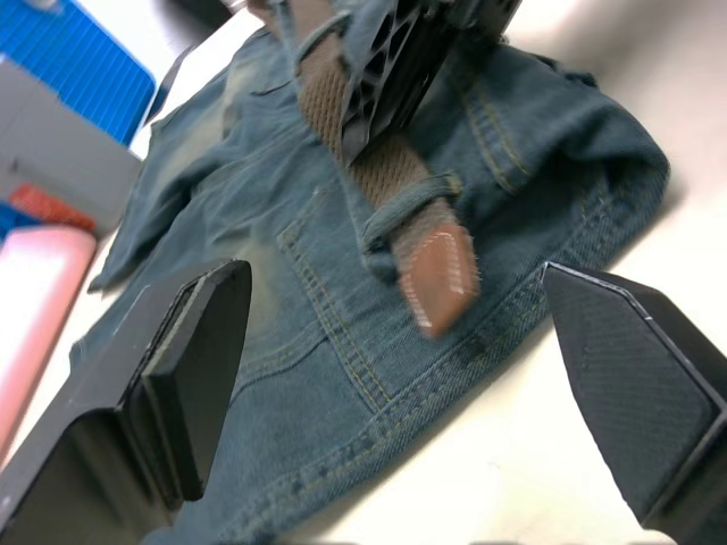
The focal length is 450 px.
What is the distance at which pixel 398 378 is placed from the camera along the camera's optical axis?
0.168 meters

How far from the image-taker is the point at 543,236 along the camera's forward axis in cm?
16.3

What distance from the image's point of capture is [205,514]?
190 mm

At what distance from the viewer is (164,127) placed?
56.0cm

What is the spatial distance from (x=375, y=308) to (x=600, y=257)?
0.089 meters

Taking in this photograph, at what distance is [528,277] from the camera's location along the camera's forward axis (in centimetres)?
15.8

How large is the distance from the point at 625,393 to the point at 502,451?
71mm

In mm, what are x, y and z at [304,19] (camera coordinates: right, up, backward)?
(-40, 182, -320)

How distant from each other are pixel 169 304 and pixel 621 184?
0.490 feet

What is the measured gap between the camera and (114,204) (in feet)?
1.654

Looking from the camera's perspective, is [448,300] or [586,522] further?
[448,300]

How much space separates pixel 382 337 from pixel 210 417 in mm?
115

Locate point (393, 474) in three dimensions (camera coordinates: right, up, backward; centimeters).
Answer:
(1.1, -6.9, -15.2)

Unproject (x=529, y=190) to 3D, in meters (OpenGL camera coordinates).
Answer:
(0.067, 0.032, -0.175)

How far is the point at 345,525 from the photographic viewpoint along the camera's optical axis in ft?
0.503

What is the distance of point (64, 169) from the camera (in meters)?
0.472

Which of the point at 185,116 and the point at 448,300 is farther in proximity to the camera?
the point at 185,116

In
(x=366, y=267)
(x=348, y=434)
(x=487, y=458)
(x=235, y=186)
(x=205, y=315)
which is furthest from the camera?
(x=235, y=186)

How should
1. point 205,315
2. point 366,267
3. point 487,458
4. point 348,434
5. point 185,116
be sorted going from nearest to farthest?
point 205,315, point 487,458, point 348,434, point 366,267, point 185,116

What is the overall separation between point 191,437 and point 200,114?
0.509 m

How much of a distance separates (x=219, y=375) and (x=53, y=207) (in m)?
0.507

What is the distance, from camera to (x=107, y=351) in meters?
0.061
